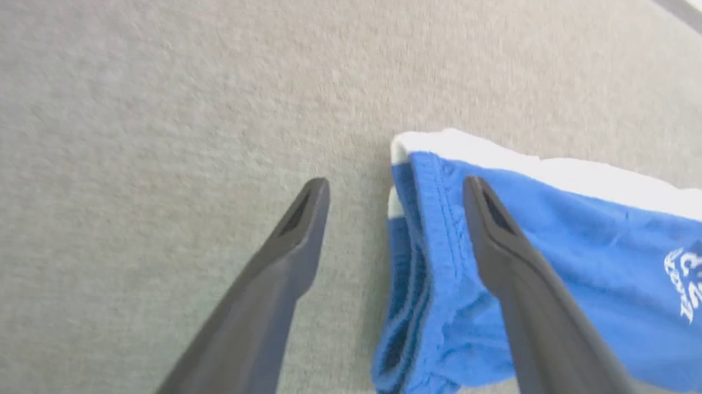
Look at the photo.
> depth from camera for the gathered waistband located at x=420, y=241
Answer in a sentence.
The gathered waistband located at x=420, y=241 sits about 15.7 cm away.
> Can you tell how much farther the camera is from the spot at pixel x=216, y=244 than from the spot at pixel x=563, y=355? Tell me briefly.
Roughly 10.0 cm.
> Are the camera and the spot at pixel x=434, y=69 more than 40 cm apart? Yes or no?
no
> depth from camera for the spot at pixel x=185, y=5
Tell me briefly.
Looks like 16.6 cm.
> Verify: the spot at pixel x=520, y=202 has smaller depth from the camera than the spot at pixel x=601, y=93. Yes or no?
yes
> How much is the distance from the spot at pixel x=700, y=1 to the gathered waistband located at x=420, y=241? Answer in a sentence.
The distance is about 153.0 cm.
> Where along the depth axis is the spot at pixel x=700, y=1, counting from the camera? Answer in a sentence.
That's 95.7 cm.
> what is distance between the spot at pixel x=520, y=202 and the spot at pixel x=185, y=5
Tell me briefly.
Straight line: 19.5 cm.
